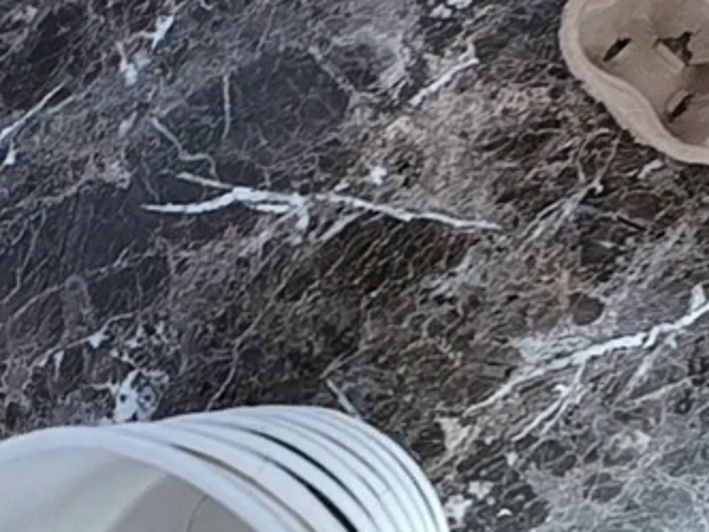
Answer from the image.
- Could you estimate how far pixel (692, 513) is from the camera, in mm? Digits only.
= 313
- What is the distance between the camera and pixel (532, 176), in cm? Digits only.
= 34.7
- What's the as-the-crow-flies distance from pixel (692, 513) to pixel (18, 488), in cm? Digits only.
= 30.9
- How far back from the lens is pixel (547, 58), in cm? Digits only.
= 35.9
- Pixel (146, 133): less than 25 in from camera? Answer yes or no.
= Yes.
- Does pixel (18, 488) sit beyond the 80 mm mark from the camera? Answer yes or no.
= Yes.
